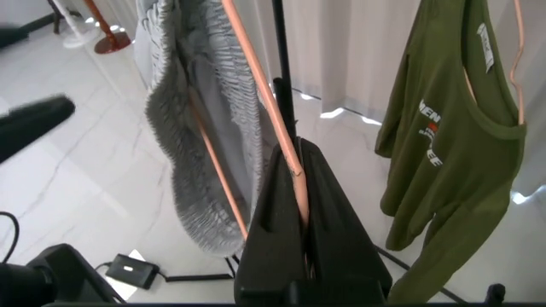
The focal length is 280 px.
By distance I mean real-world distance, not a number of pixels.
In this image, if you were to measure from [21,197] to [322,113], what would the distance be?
1.79m

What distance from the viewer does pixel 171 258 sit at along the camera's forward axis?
1.21 metres

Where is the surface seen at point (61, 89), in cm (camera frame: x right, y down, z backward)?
(-172.7, -51.9, -226.2)

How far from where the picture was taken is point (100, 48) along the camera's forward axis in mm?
2595

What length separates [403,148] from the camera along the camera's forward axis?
1.908ft

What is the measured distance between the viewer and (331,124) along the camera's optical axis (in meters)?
1.59

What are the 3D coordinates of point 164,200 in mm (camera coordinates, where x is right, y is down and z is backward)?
(-544, 246, -1408)

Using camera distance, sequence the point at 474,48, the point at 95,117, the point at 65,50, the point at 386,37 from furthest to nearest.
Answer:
the point at 65,50 → the point at 95,117 → the point at 386,37 → the point at 474,48

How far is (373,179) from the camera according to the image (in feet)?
4.37

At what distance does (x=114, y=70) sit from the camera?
231.0 cm

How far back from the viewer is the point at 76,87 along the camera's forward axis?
7.268 feet

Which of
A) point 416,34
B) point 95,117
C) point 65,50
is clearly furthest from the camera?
point 65,50

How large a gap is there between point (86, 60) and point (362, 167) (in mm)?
2560

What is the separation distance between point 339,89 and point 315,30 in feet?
1.15

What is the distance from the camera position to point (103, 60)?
8.023 ft

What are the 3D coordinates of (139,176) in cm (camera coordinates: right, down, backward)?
(-73.0, 13.5, -153.0)

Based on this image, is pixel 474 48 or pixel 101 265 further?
pixel 101 265

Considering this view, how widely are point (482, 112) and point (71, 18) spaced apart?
12.016ft

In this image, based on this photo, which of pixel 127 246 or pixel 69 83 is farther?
pixel 69 83

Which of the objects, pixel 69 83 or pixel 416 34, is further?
pixel 69 83

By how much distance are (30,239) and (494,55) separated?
1.88 meters

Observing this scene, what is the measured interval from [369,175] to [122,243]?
122.1 cm

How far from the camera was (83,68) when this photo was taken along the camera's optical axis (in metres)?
2.40
